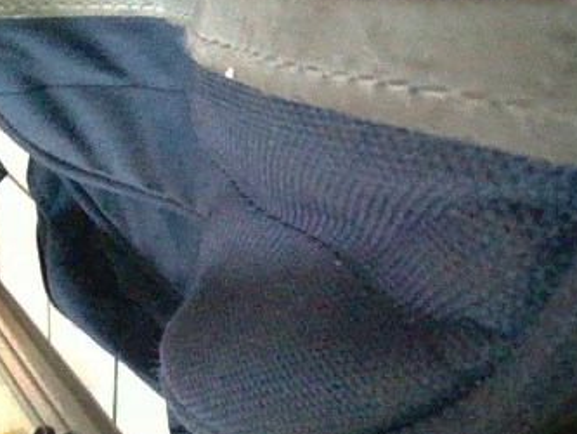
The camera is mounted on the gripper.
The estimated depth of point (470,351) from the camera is 6.0 cm.
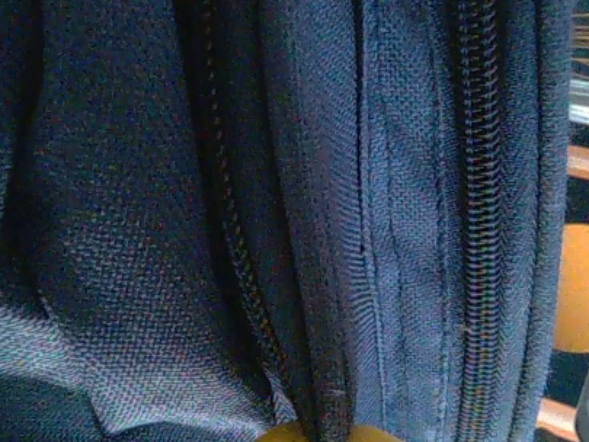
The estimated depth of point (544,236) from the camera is 10.3 cm.
